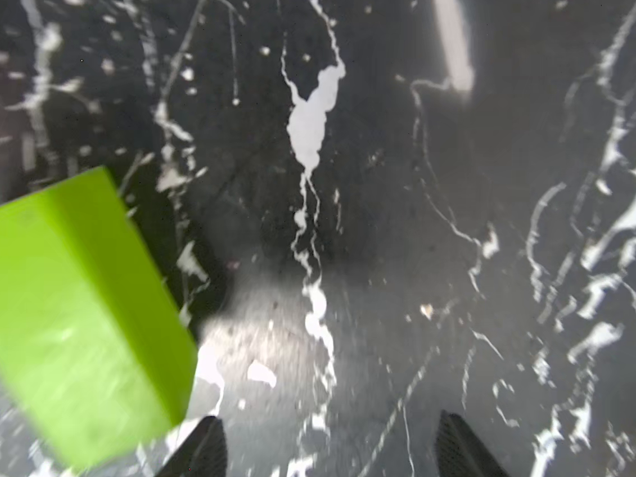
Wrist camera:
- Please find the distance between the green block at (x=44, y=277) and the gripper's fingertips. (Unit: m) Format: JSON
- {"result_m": 0.078}
